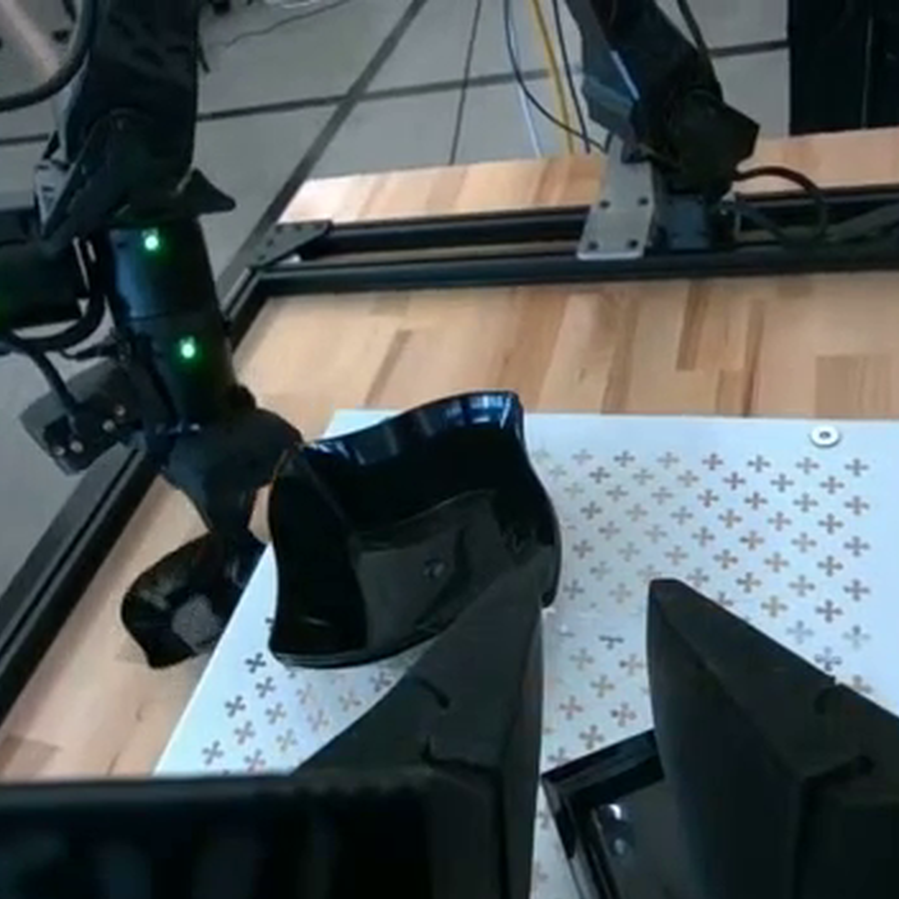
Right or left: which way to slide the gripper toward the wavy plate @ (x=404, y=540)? left
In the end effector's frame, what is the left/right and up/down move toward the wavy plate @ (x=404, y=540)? 5.4 cm to the left / 6.9 cm down
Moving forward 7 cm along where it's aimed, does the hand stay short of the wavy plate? yes
